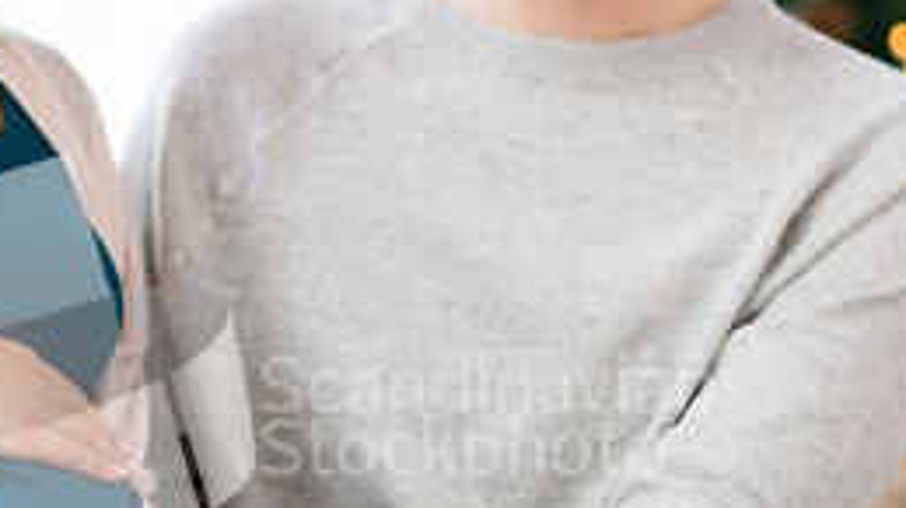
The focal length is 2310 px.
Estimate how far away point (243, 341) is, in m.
1.428
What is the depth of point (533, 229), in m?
1.404
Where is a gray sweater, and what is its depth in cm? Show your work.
Location: (554, 331)
Opposite edges: (141, 211), (904, 436)
Size in pixels = √((904 - 141)² + (436 - 211)²) = 795 px
Actual size ≈ 48.0 cm
Depth = focal length × actual size / size in pixels = 2310 × 48.0 / 795 = 139.5 cm
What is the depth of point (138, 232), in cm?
143.1
